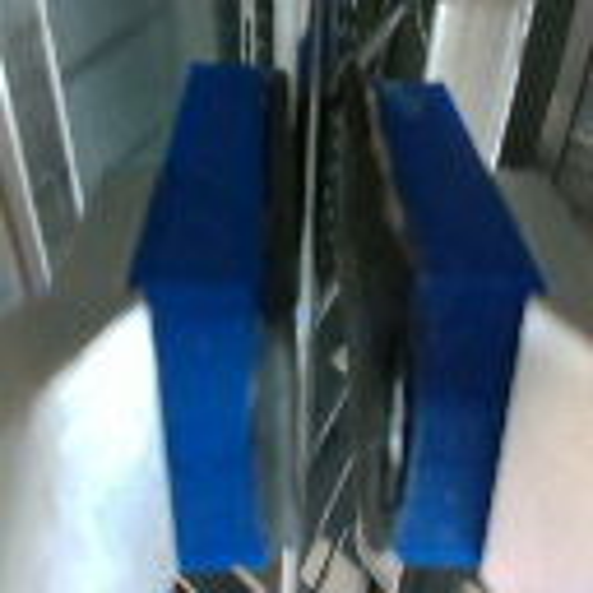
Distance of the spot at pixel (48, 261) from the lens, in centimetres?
Depth: 13.7 centimetres.
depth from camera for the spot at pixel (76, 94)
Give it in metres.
Around 0.134 metres.
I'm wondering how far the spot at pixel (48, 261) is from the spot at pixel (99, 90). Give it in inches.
I'd say 1.3 inches.
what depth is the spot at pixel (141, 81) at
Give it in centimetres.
Looks like 15.3 centimetres.
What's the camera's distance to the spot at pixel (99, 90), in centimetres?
Looks like 14.1 centimetres.
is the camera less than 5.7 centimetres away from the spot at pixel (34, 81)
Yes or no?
no
